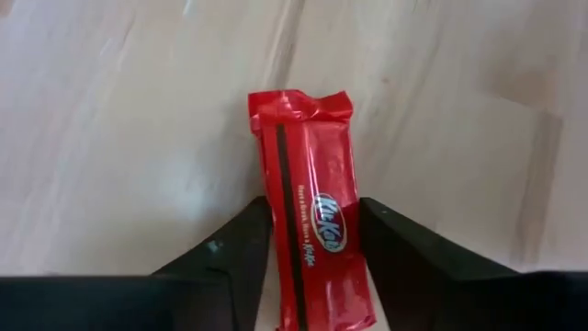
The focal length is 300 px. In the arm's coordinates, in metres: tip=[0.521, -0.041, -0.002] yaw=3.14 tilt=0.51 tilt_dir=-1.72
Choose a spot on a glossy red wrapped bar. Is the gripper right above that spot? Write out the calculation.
Glossy red wrapped bar: pixel (310, 248)
Going straight down, the gripper lands at: (320, 213)
Gap right in the image ≈ -0.007 m
Gap up in the image ≈ -0.010 m
Image right, in the arm's axes = (cos(yaw), sin(yaw)) = (cos(3.14), sin(3.14)) = (-1.000, 0.002)
Image up, in the arm's axes = (-sin(yaw), cos(yaw)) = (-0.002, -1.000)
Move = gap right * image right + gap up * image up = -0.007 * (-1.000, 0.002) + (-0.010) * (-0.002, -1.000) = (0.007, 0.010) m
New position = tip + move = (0.521, -0.041) + (0.007, 0.010) = (0.528, -0.031) m
Distance to move = sqrt(0.007^2 + 0.010^2) = 0.012 m
Lined up (within 0.02 m)? 0.012 < 0.02, so yes
